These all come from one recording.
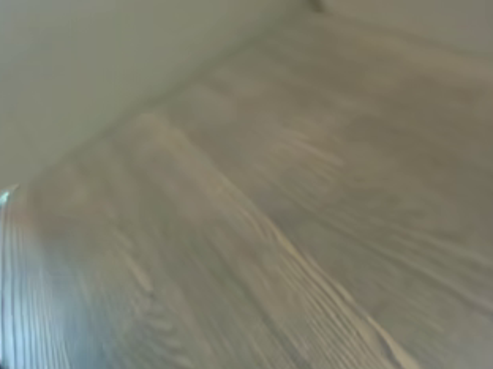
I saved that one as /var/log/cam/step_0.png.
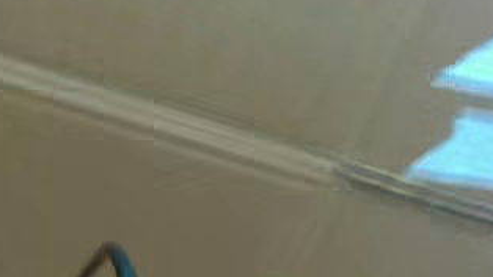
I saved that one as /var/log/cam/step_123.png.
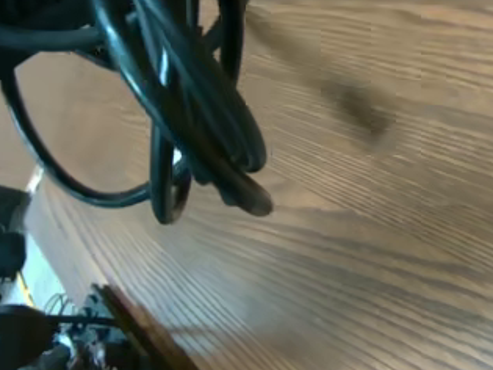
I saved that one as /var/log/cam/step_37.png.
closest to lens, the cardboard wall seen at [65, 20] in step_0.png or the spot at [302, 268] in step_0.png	the spot at [302, 268] in step_0.png
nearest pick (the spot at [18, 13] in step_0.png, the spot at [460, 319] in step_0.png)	the spot at [460, 319] in step_0.png
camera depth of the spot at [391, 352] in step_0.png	43.7cm
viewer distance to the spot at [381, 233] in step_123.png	41.5cm
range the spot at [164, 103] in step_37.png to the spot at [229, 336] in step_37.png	34.8cm
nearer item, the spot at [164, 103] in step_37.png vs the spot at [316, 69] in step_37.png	the spot at [164, 103] in step_37.png
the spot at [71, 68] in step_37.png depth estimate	93.7cm
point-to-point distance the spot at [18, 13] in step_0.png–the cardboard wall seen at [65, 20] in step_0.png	7.5cm
